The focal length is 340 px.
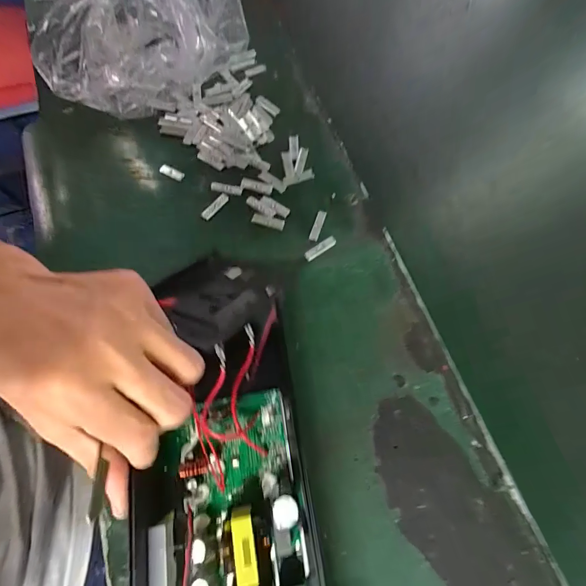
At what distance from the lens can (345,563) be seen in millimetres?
223

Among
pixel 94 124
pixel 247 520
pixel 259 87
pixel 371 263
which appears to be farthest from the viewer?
pixel 259 87

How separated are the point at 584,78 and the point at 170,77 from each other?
0.95 m

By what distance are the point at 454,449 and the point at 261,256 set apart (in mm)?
212

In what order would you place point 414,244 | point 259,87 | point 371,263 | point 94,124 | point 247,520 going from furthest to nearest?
point 414,244 → point 259,87 → point 94,124 → point 371,263 → point 247,520

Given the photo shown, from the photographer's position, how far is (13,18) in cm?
59.6

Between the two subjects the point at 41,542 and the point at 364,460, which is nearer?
the point at 364,460

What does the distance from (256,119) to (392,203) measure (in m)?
0.67

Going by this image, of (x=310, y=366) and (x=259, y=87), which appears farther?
(x=259, y=87)

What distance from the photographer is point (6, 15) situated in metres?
0.59

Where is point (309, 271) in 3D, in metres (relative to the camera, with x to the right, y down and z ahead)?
(0.014, -0.018, 0.290)

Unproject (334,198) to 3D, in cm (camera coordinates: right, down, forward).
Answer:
(3.9, -9.0, 31.9)

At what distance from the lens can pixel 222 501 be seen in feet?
0.75

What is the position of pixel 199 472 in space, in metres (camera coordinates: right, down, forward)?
(-0.062, 0.119, 0.223)

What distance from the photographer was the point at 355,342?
0.882 ft

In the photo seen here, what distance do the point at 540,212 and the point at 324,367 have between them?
90.8cm

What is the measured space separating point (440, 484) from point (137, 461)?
20.2cm

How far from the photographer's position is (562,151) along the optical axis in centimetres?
77.8

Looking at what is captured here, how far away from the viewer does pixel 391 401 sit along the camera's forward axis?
25.8cm

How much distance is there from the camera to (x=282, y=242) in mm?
300

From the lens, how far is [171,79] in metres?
0.32

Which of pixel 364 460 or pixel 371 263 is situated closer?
pixel 364 460

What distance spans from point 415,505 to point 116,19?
0.52m
